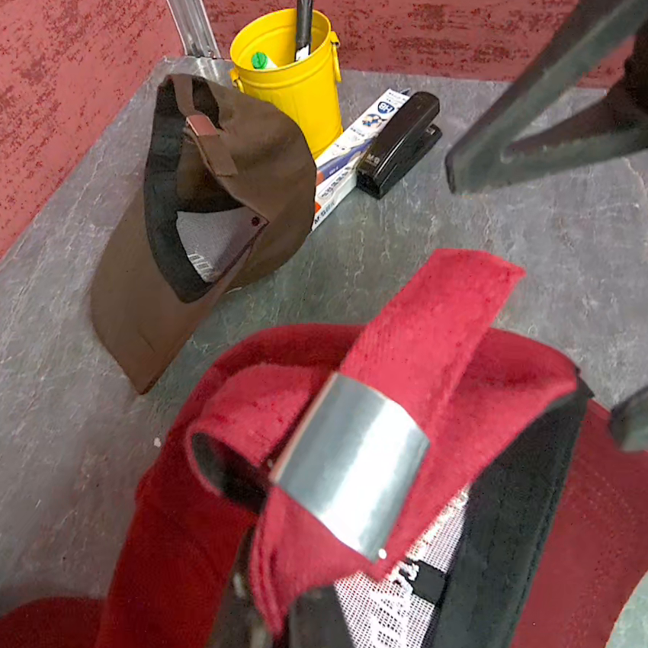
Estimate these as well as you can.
The span of the silver metal buckle located at 347,468 from edge to edge is 1.9cm.
The silver metal buckle located at 347,468 has a depth from the camera of 7.6cm.
